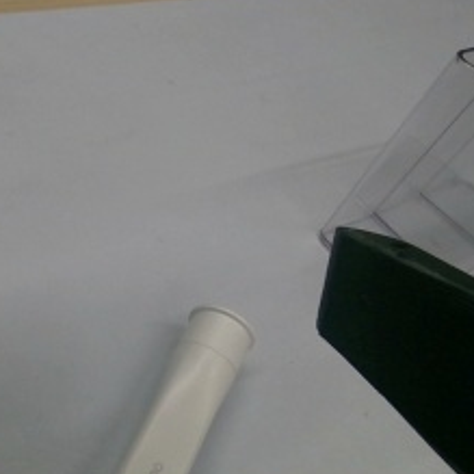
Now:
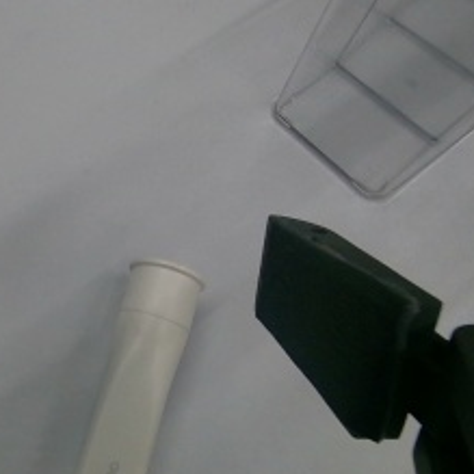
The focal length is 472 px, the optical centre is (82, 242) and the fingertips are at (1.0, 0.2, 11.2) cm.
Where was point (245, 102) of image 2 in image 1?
[295, 224]
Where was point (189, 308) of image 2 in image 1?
[241, 354]
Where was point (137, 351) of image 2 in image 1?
[196, 373]
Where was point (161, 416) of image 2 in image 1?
[203, 439]
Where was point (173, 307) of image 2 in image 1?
[228, 348]
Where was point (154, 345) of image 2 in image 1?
[210, 371]
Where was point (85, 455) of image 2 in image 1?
[131, 453]
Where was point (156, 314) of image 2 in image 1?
[214, 349]
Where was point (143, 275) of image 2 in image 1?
[205, 318]
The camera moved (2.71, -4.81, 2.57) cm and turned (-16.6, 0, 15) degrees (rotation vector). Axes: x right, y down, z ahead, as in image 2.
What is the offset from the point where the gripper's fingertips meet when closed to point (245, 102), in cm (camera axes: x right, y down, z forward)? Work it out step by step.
In image 1: (295, 224)
Lens distortion: small
Without the rotation = (295, 224) rotated by (16.6, 0, -15) degrees = (279, 23)
Disparity in y = 23 - 102 = -79 px
Pixels from centre = 23 - 242 = -219 px
Depth = (focal length * move down - pixels from centre * move ahead) / disparity = (472 * (-4.81) - (-219) * 2.57) / (-79) = (-2270.32 - (-562.83)) / (-79) = -1707.49 / (-79) = 21.6 cm
Right of the camera = (x - centre x) * depth / focal length = (245 - 82) * 21.6 / 472 = 7.5 cm
Down from the camera = (y - centre y) * depth / focal length = (102 - 242) * 21.6 / 472 = -6.4 cm
From the fingertips = (right, down, depth) - fingertips = (7.5, -6.4, 21.6) - (1.0, 0.2, 11.2) = (6.5, -6.6, 10.4) cm
If I closed now, would that point be between the fingertips? no
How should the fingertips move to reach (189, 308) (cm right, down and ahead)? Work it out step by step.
In image 1: (241, 354)
Lens distortion: small
Without the rotation = (241, 354) rotated by (16.6, 0, -15) degrees = (244, 173)
Disparity in y = 173 - 308 = -135 px
Pixels from centre = 173 - 242 = -69 px
Depth = (focal length * move down - pixels from centre * move ahead) / disparity = (472 * (-4.81) - (-69) * 2.57) / (-135) = (-2270.32 - (-177.33)) / (-135) = -2092.99 / (-135) = 15.5 cm
Right of the camera = (x - centre x) * depth / focal length = (189 - 82) * 15.5 / 472 = 3.5 cm
Down from the camera = (y - centre y) * depth / focal length = (308 - 242) * 15.5 / 472 = 2.2 cm
From the fingertips = (right, down, depth) - fingertips = (3.5, 2.2, 15.5) - (1.0, 0.2, 11.2) = (2.5, 2.0, 4.3) cm
If I closed now, would that point be between the fingertips? no
